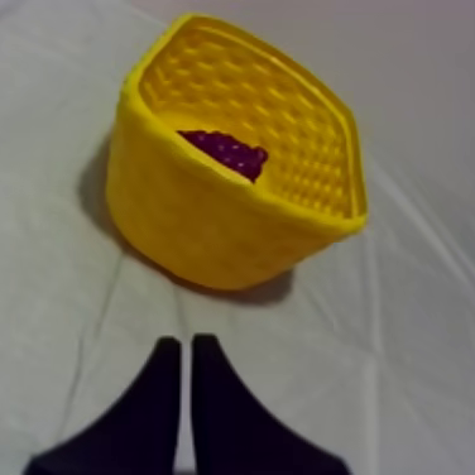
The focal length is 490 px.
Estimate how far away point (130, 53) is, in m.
0.50
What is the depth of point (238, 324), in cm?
34.6
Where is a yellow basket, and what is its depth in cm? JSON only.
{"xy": [225, 228], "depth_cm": 29.0}
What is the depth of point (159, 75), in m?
0.39
